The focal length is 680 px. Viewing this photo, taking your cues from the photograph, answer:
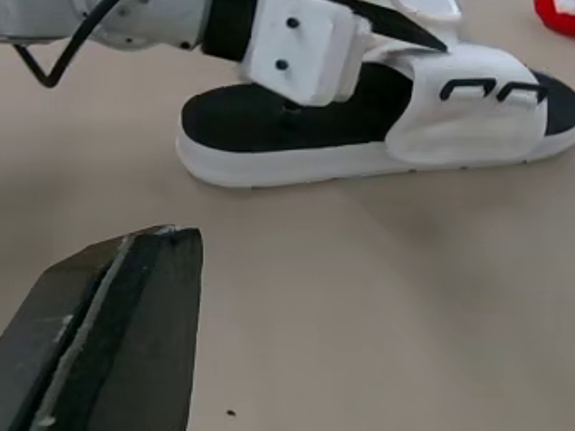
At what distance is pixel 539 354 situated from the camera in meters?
0.305

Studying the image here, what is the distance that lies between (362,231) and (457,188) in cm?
7.1

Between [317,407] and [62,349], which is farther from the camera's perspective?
[317,407]

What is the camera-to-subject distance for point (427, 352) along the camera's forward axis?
0.308m

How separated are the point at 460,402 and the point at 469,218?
0.119 metres

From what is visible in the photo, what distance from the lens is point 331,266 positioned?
0.345m

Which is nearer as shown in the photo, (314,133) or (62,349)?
(62,349)

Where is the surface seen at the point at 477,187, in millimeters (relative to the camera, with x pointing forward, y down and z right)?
(394, -17, 113)

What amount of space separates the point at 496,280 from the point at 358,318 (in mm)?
76

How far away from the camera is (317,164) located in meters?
0.373

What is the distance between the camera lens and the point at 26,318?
72 mm

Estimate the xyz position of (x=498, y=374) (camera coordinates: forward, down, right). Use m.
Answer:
(0.297, 0.072, 0.094)

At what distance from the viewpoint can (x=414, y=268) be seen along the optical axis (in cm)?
34.6

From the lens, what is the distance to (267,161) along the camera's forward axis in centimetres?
36.5

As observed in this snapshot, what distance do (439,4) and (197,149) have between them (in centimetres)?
19.5

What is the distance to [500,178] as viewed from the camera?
40.1cm

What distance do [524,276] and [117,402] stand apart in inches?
12.06

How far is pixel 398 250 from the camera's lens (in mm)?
354

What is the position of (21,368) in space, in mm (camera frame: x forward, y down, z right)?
(64, 14, -24)

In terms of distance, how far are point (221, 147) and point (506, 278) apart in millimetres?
164
